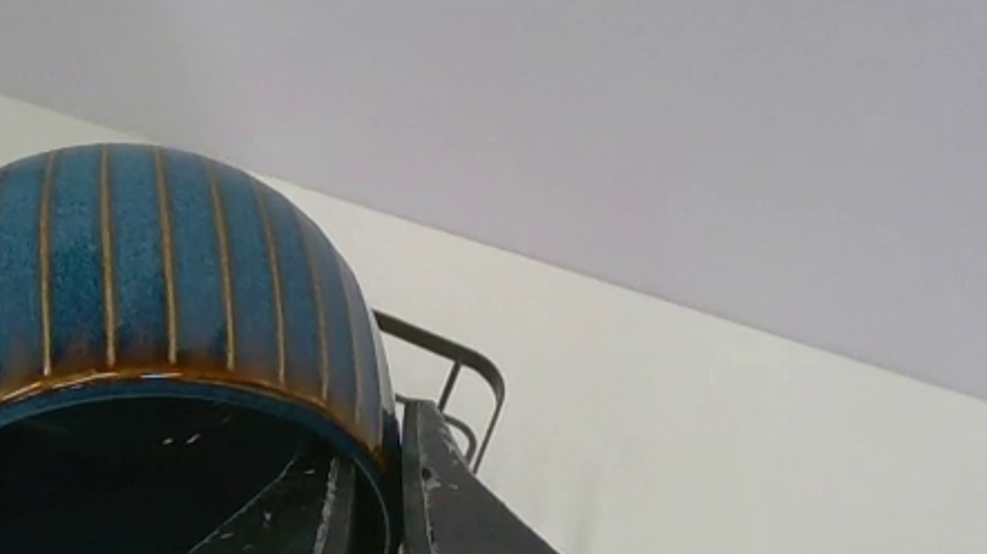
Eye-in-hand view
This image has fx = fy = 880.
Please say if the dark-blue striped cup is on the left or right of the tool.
left
